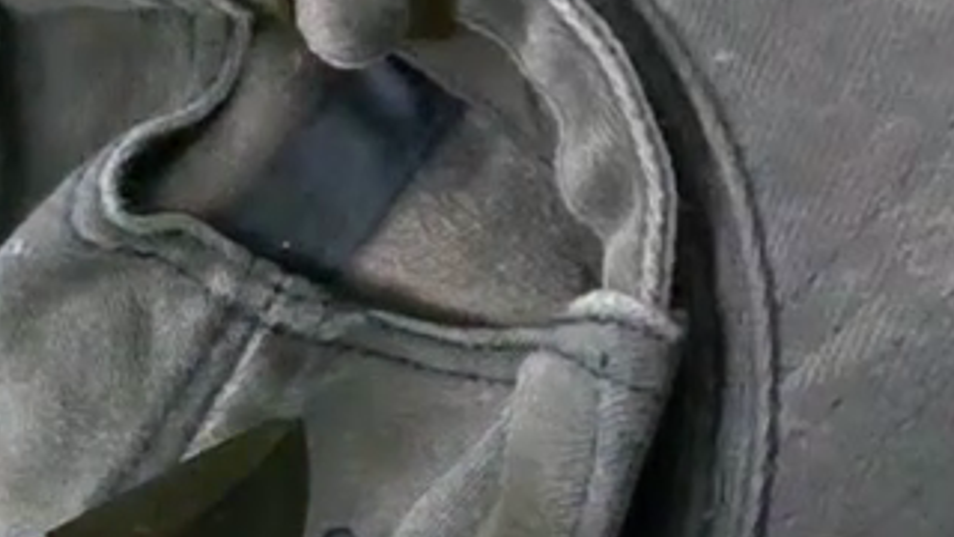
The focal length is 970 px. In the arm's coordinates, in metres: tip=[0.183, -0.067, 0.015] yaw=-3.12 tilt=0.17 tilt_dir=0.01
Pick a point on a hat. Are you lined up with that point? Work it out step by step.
Hat: at (794, 153)
Going straight down, the gripper lands at: (630, 476)
Gap right in the image ≈ 0.014 m
Gap up in the image ≈ 0.039 m
Image right, in the arm's axes = (cos(yaw), sin(yaw)) = (cos(-3.12), sin(-3.12)) = (-1.000, -0.022)
Image up, in the arm's axes = (-sin(yaw), cos(yaw)) = (0.022, -1.000)
Move = gap right · image right + gap up · image up = 0.014 · (-1.000, -0.022) + 0.039 · (0.022, -1.000) = (-0.013, -0.039) m
New position = tip + move = (0.183, -0.067) + (-0.013, -0.039) = (0.170, -0.106) m
Distance to move = √((-0.013)² + (-0.039)²) = 0.041 m
Lined up (within 0.02 m)? 0.041 ≥ 0.02, so no
